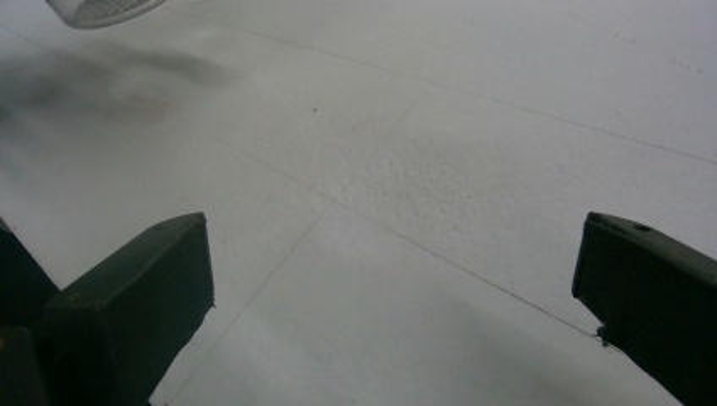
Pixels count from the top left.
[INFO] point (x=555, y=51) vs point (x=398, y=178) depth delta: 2.8 centimeters.
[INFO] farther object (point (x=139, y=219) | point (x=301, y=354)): Point (x=139, y=219).
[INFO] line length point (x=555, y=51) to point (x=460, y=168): 9.8 centimeters.
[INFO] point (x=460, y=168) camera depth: 17.4 centimeters.
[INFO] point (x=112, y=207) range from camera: 20.5 centimeters.
